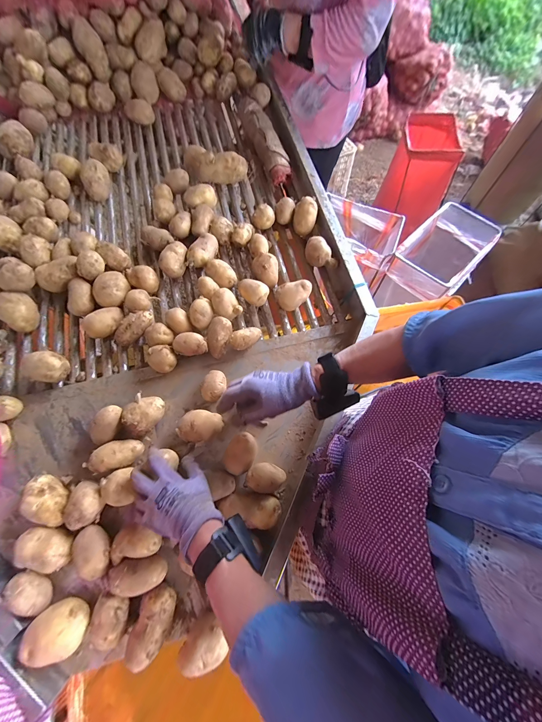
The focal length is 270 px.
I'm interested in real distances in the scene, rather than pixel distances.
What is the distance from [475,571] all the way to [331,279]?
577mm

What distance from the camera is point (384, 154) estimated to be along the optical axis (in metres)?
2.002

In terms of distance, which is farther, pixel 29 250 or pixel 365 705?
pixel 29 250

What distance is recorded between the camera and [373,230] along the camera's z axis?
99.5 cm

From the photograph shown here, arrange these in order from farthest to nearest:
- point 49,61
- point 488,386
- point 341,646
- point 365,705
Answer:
1. point 49,61
2. point 341,646
3. point 365,705
4. point 488,386

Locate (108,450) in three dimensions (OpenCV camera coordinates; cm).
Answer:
(-26.8, 14.9, 44.4)

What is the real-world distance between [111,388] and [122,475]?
0.556ft

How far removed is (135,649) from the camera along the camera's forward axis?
0.369m

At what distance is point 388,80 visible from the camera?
169.3 cm

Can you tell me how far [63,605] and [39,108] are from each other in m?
1.118

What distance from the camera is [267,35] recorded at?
0.637 m

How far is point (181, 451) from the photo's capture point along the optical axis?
48.4cm

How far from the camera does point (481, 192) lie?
1.591 meters

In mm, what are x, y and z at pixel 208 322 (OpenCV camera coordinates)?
(-126, -77, 540)

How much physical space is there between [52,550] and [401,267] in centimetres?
105.9

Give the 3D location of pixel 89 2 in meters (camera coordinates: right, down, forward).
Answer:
(-0.475, -0.936, 0.700)

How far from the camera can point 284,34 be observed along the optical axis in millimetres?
635

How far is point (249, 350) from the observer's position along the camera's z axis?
1.825ft

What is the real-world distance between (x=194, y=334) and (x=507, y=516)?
1.600ft

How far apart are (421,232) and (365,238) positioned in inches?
8.65

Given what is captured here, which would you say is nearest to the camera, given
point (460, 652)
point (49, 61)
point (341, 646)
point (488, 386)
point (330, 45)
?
point (460, 652)

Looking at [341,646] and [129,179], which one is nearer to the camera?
[341,646]

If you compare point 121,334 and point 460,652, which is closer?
point 460,652
